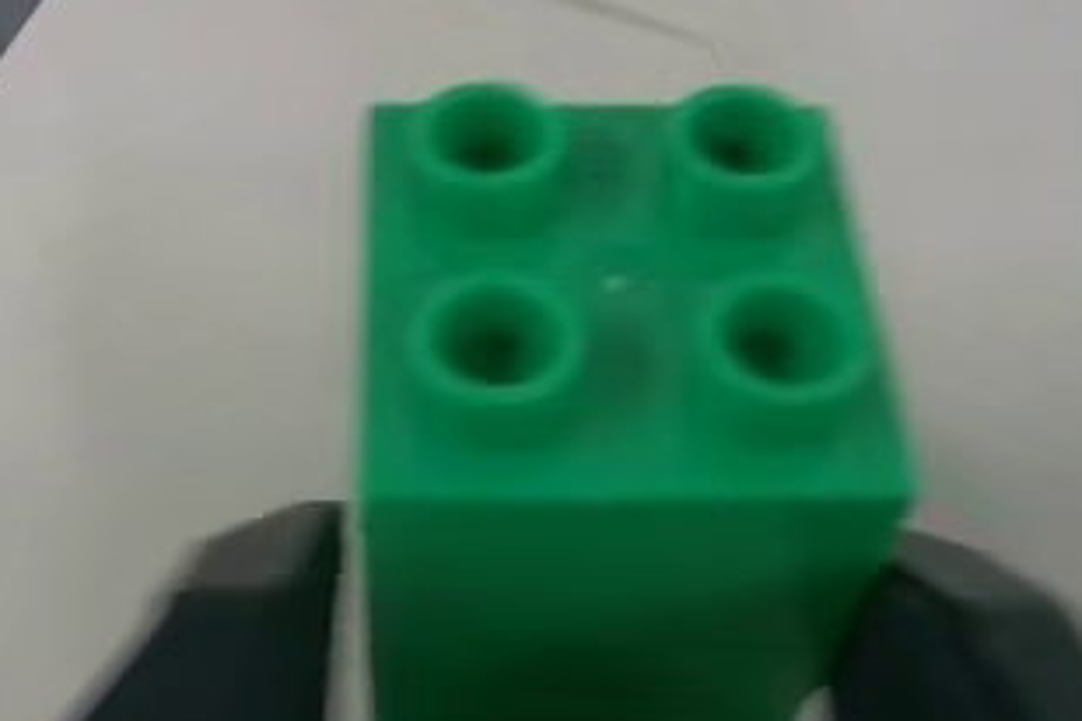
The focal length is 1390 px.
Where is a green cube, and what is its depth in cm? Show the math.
Location: (639, 470)
Edges: (365, 420), (898, 420)
Span in the image = 898 - 365 = 533 px
Real span ≈ 3.2 cm
Depth = focal length × real span / span in the image = 1390 × 3.2 / 533 = 8.3 cm
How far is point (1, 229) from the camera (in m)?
0.145
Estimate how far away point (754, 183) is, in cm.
8.8
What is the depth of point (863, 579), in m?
0.087
